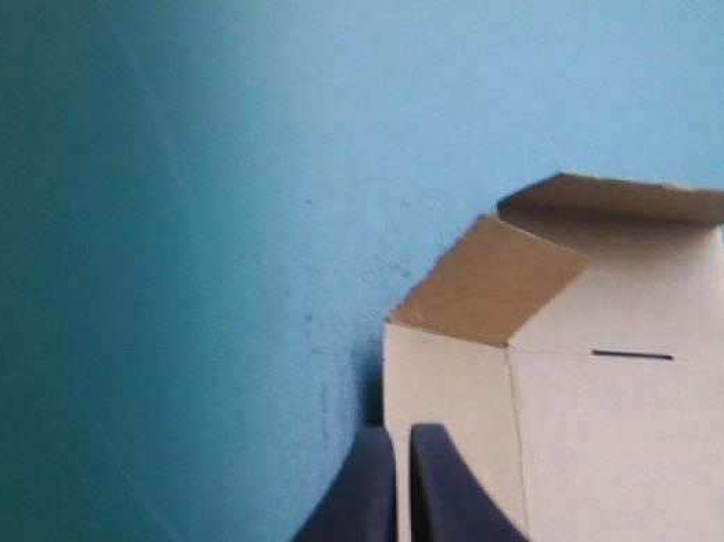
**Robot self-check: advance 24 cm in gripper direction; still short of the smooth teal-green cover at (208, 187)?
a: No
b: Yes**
b

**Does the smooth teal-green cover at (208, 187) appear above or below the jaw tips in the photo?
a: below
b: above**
b

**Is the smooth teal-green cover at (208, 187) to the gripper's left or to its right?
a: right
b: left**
b

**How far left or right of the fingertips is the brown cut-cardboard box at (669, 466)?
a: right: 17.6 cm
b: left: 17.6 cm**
a

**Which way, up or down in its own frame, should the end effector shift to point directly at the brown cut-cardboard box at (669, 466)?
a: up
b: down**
b

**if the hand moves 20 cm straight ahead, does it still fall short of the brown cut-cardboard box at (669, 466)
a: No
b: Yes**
b

